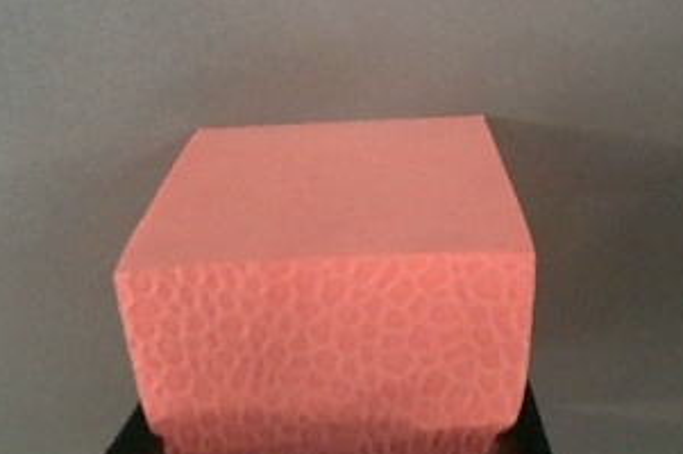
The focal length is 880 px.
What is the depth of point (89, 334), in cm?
18.7
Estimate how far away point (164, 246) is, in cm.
12.3
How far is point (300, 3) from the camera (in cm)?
16.6
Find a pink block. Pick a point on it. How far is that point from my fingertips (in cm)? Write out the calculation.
Where the fingertips would meet: at (342, 449), depth ≈ 16.4 cm
Pink block: at (323, 282), depth ≈ 11.9 cm
Forward = object depth - fingertip depth = 11.9 - 16.4 = -4.5 cm
Right of the fingertips ≈ 0.0 cm
Down from the fingertips ≈ -4.0 cm
Total distance = √(forward² + right² + down²) = √((-4.5)² + 0.0² + (-4.0)²) = 6.0 cm
